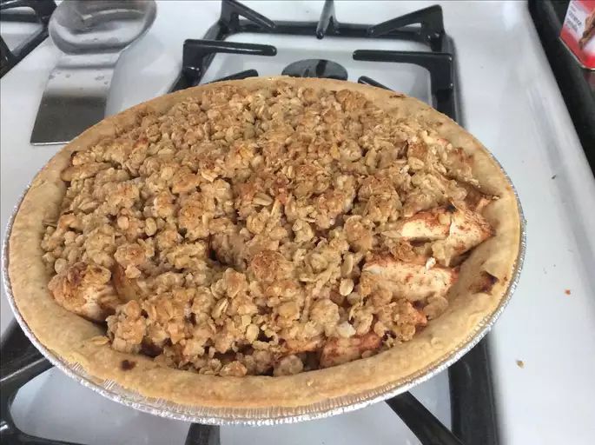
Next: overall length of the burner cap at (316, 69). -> The longest side of the burner cap at (316, 69) is approximately 0.045 m.
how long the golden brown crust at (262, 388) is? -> The true length of the golden brown crust at (262, 388), not its pixel size, is 0.239 m.
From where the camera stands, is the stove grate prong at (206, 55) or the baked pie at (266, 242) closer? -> Comparing the stove grate prong at (206, 55) with the baked pie at (266, 242), the nearer to the camera is the baked pie.
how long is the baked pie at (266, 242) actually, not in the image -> Measured along its longest side, the baked pie at (266, 242) is about 0.259 m.
